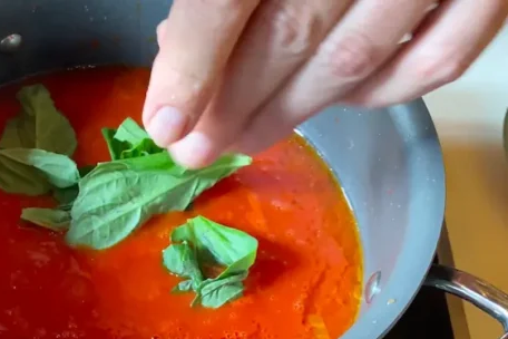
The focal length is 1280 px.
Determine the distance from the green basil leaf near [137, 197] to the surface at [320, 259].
Around 85 millimetres
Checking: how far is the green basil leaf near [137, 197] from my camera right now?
Around 560 millimetres
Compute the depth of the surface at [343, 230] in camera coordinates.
Around 583 millimetres
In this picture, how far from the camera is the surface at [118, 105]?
Around 627 millimetres
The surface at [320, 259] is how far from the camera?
Around 566 millimetres
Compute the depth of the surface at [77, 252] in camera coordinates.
Around 552 millimetres
